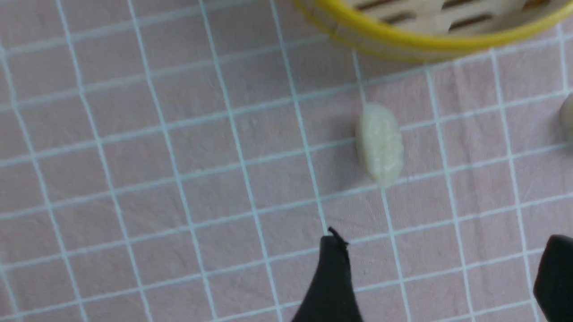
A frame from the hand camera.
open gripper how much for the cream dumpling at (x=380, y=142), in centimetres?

My estimate is 3.3 centimetres.

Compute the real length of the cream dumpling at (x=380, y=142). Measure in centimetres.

I make the cream dumpling at (x=380, y=142) about 6.3 centimetres.

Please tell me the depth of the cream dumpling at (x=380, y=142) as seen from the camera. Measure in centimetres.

Close to 29.0 centimetres.

